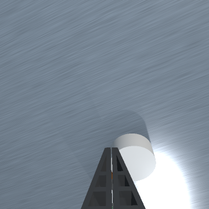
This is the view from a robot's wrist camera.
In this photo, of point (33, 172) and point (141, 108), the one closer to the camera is point (141, 108).
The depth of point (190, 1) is 17.5 cm.
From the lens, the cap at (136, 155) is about 22.0 cm away.
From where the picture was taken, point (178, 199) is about 28.3 cm away.
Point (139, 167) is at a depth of 22.7 cm.
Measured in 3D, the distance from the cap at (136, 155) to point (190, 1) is 15.8 cm.
